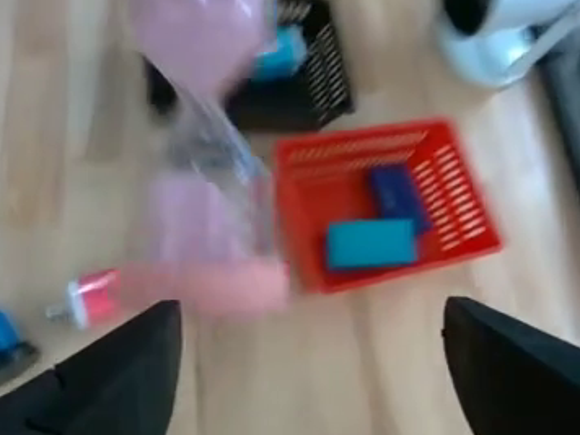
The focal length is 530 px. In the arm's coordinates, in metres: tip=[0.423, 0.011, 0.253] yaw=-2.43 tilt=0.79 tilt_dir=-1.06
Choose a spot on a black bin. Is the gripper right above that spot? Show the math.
Black bin: at (315, 56)
Where the gripper would land: (209, 421)
Error right in the picture ≈ 0.069 m
Error up in the picture ≈ 0.288 m
Picture right, in the arm's axes = (cos(yaw), sin(yaw)) = (cos(-2.43), sin(-2.43)) = (-0.757, -0.653)
Picture up, in the arm's axes = (-sin(yaw), cos(yaw)) = (0.653, -0.757)
Move = error right * picture right + error up * picture up = 0.069 * (-0.757, -0.653) + 0.288 * (0.653, -0.757) = (0.136, -0.263) m
Target = tip + move = (0.423, 0.011) + (0.136, -0.263) = (0.559, -0.252) m
Length of the move = sqrt(0.136^2 + (-0.263)^2) = 0.296 m
Lined up (within 0.02 m)? 0.296 >= 0.02, so no
